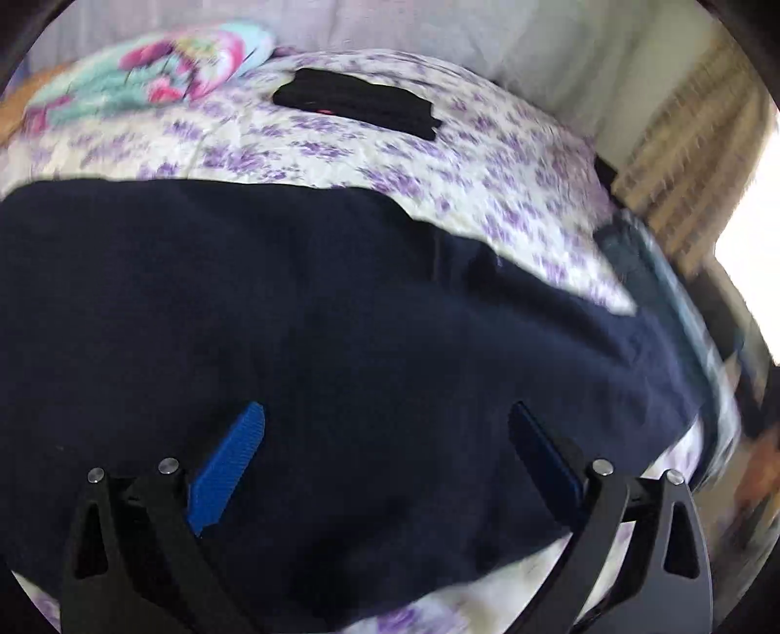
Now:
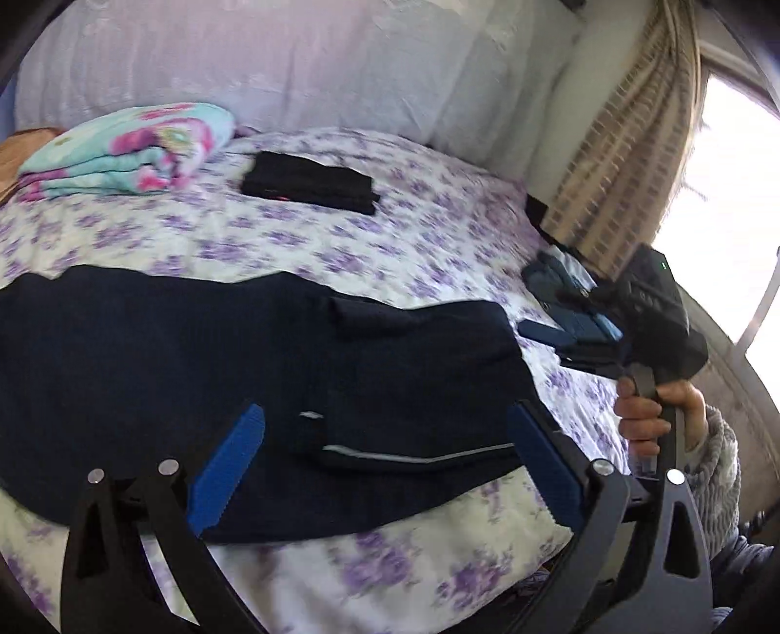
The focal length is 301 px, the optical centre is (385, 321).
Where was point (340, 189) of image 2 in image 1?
[393, 109]
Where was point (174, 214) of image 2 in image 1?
[183, 122]
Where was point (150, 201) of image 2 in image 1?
[160, 112]
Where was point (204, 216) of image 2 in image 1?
[222, 124]
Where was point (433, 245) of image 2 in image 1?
[502, 183]
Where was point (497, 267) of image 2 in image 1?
[568, 223]
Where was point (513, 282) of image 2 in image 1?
[586, 243]
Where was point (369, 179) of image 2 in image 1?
[429, 104]
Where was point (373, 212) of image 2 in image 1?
[433, 138]
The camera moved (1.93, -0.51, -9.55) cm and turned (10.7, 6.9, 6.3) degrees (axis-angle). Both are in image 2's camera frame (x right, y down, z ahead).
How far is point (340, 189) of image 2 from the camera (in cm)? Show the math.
Same point in image 1: (393, 109)
Lens distortion: too large to triangulate
Depth ≈ 58.1 cm
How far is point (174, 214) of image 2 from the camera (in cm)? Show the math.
Same point in image 1: (183, 122)
Lens distortion: too large to triangulate
Depth ≈ 32.3 cm
